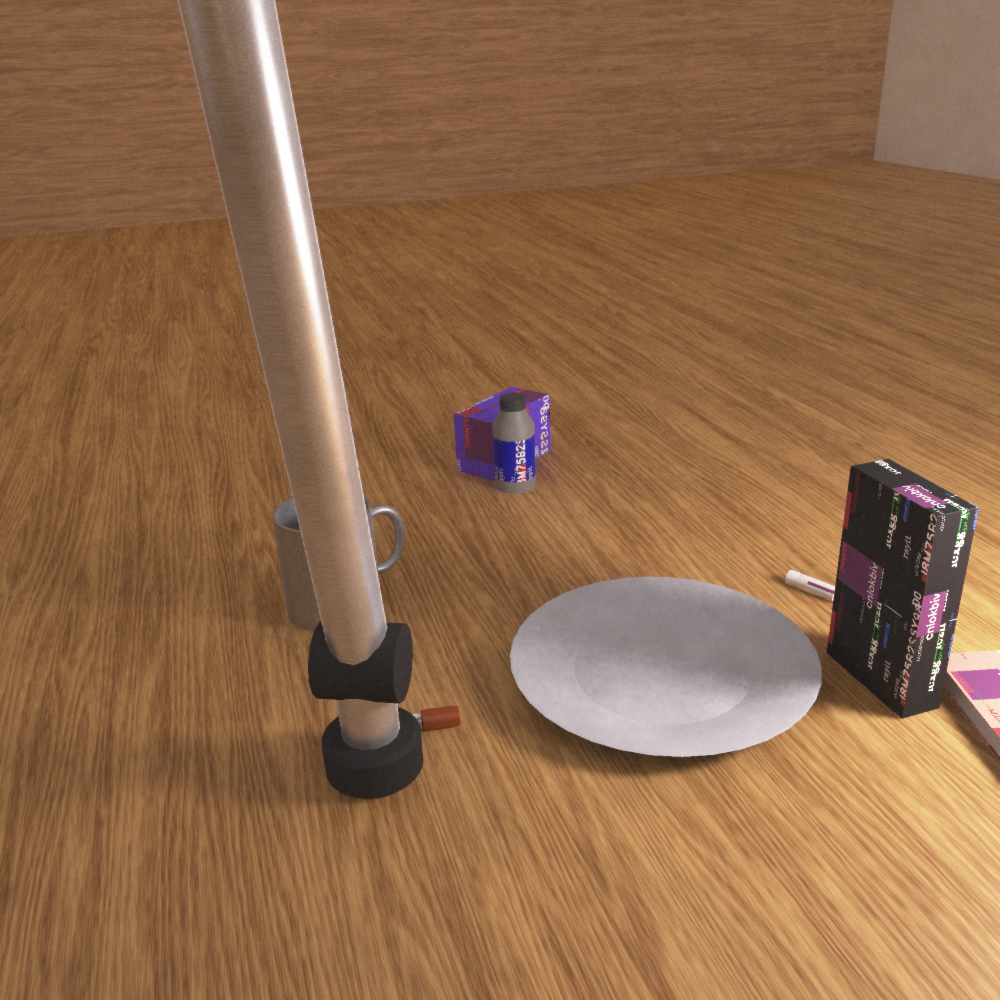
open gripper how much for the box near (899, 584), in mm? Just the number.
101

For this photo, is the battery near (810, 585) or the box near (899, 584) closer to the camera?
box

Let me know the depth of the plug near (438, 718). Give it in mm. Just the number.
748

Looking at this picture, how long is the box near (899, 584), in mm? Just the number.
181

